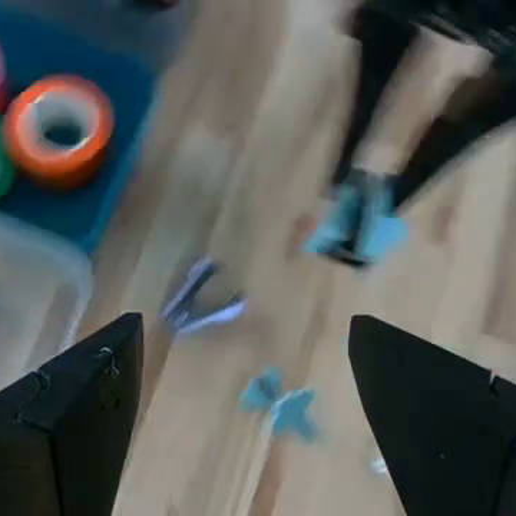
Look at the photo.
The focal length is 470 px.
Q: So the gripper opens to 4 inches. Is the orange roll too wide for it? (Y/N)
A: N.
Q: Determine whether the orange roll must move left or right to become horizontally centred in the image.
A: right
